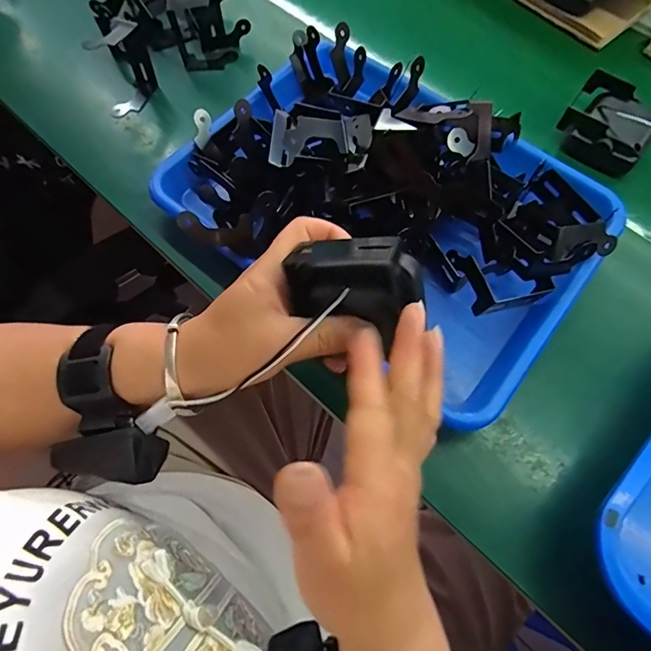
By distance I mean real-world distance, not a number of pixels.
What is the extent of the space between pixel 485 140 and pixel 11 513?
37.1cm

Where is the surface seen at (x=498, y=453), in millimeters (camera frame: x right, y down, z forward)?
(121, 89, 311)

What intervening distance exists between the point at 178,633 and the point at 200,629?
0.011 m

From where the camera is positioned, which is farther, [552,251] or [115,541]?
[552,251]

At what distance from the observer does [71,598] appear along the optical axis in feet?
0.652

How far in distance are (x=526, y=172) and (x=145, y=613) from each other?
0.386 m

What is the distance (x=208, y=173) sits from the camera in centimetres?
39.0

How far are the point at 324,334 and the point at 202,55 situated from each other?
0.393m

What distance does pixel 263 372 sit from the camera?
0.241m

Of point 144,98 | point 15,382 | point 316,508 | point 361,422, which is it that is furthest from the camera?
point 144,98

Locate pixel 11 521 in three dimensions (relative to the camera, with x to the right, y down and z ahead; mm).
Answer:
(-145, 90, 206)

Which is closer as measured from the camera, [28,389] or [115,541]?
[115,541]

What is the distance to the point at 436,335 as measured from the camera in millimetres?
239

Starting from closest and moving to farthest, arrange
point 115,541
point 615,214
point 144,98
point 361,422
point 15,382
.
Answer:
1. point 361,422
2. point 115,541
3. point 15,382
4. point 615,214
5. point 144,98

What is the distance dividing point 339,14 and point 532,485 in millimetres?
1589

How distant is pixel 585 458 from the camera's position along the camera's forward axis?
31.3 centimetres

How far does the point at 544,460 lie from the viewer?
310 mm

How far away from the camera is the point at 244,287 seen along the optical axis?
0.788 feet

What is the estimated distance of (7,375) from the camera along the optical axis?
0.281 meters

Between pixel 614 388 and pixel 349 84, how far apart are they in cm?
33.7

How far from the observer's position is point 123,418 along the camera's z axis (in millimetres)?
271

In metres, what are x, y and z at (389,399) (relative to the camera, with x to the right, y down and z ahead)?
(0.031, 0.035, 0.213)

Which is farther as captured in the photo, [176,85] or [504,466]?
[176,85]
